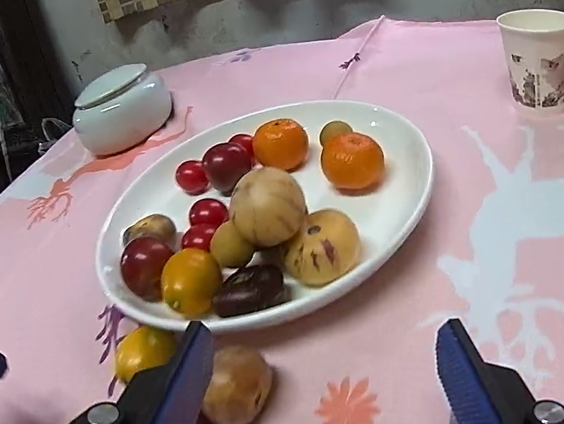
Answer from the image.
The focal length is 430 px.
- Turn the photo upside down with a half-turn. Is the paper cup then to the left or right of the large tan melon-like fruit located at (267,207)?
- left
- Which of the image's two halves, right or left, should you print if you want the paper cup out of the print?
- left
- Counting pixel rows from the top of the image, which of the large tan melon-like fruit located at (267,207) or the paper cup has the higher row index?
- the large tan melon-like fruit
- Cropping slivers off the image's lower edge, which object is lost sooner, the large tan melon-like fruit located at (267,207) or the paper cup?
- the large tan melon-like fruit
